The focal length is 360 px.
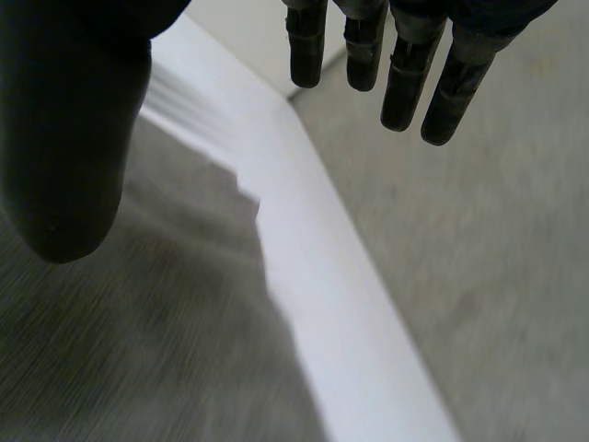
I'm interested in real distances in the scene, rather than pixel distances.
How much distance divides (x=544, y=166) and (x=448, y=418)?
40.9 centimetres

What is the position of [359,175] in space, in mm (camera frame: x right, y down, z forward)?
(137, -85, 731)

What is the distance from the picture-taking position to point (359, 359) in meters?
0.41

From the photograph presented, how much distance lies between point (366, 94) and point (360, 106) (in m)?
0.03

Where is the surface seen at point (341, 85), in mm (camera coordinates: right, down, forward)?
(113, -297, 809)

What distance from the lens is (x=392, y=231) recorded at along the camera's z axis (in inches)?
26.13

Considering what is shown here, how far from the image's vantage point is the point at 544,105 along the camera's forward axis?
56.8 centimetres

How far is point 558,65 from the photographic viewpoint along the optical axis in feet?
1.87

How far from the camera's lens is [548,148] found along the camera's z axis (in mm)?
552

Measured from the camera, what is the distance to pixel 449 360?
56.1cm

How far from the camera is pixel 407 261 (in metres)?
0.64

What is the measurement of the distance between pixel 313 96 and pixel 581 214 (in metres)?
0.57

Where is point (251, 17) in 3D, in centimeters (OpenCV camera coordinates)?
(-7.5, -38.0, 68.1)

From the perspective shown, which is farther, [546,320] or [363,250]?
[363,250]

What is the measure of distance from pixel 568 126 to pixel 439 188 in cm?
20.3

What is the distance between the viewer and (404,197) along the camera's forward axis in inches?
26.23

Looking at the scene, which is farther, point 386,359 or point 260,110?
point 260,110

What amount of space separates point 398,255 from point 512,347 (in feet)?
0.71

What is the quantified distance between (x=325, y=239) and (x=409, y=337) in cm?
22.8

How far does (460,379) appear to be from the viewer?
1.790 ft
